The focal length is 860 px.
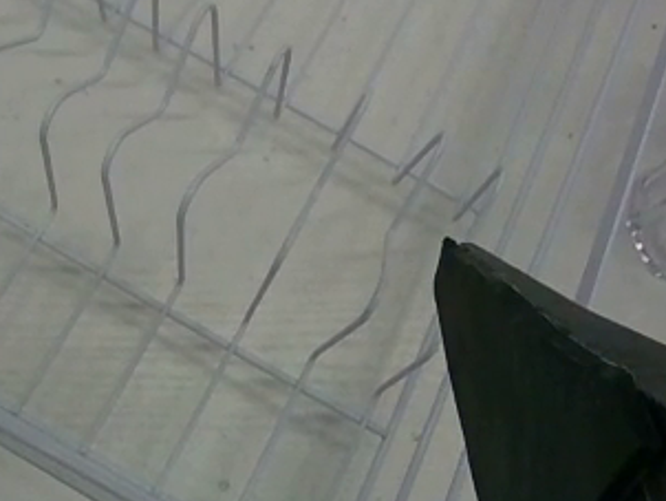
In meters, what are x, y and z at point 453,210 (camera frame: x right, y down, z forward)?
(0.056, -0.020, 0.418)

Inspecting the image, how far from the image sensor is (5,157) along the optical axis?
35.9 centimetres

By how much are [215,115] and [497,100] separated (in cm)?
14.7

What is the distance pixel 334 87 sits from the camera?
0.419 meters

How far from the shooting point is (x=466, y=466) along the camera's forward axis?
38.3 cm

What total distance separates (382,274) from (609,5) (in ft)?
0.708

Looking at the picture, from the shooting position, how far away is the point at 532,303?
117mm

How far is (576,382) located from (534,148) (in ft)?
1.170

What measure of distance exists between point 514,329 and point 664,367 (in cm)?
2.2

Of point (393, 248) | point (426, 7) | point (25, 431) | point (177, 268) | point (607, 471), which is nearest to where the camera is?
point (607, 471)

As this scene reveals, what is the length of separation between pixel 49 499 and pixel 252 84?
0.663ft

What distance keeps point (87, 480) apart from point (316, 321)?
0.380 feet

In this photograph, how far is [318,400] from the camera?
1.211ft

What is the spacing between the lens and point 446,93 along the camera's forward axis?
0.437m

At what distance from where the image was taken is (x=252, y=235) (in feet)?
1.261

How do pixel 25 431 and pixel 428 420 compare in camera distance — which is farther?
pixel 428 420

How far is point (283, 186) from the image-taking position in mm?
396

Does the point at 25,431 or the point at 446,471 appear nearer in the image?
the point at 25,431

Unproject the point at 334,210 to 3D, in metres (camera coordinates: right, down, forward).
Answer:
(0.000, -0.019, 0.400)

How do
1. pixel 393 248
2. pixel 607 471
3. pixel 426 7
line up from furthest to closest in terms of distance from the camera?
pixel 426 7 > pixel 393 248 > pixel 607 471

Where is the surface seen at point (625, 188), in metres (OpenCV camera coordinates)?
(0.143, -0.032, 0.444)

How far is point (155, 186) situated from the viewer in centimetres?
37.7

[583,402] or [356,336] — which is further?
[356,336]
